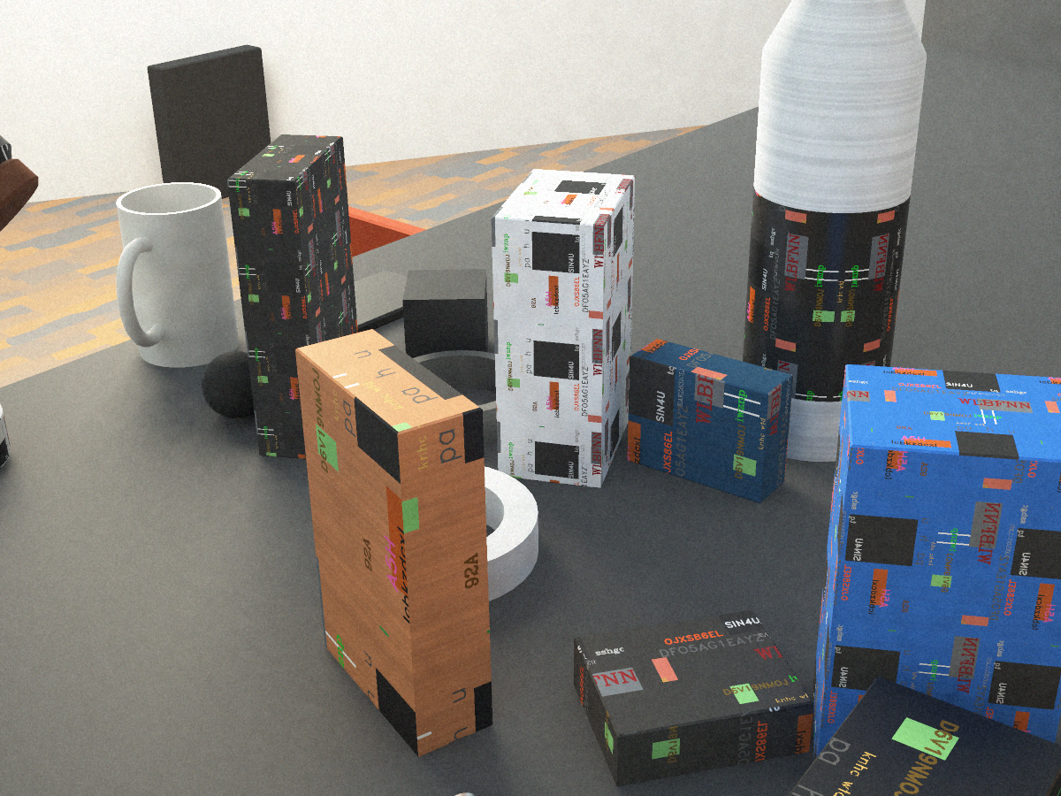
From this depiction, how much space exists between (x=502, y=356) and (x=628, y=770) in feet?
0.89

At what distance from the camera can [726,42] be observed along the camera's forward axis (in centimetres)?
434.4

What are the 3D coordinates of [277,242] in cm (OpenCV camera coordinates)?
(-14.1, -8.7, 75.4)

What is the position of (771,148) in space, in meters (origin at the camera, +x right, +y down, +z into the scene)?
(0.133, -0.138, 0.745)

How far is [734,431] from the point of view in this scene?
75.4 centimetres

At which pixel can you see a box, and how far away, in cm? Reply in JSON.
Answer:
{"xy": [709, 418], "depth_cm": 76.1}

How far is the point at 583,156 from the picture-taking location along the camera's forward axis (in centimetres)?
414.6

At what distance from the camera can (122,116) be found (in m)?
3.80

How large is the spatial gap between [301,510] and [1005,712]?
0.40 meters

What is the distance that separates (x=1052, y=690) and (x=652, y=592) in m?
0.22

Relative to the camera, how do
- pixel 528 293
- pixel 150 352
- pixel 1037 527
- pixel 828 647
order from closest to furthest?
pixel 1037 527 → pixel 828 647 → pixel 528 293 → pixel 150 352

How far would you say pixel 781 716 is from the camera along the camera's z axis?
22.29 inches

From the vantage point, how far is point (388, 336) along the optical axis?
3.206 feet

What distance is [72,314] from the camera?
3.08 m

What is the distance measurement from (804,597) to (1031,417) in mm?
206

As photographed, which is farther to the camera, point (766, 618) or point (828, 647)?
point (766, 618)

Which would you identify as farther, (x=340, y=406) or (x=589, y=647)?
(x=589, y=647)

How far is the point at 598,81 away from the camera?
4249 millimetres
